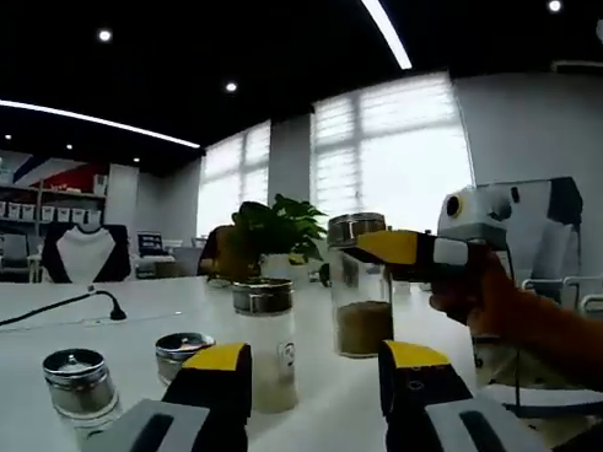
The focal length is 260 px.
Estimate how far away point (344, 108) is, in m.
2.771
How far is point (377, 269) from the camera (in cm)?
20.8
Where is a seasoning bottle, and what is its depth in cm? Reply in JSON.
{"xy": [360, 283], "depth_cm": 20.6}
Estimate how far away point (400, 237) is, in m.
0.197
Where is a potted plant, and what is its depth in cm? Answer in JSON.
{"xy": [280, 233], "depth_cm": 97.1}
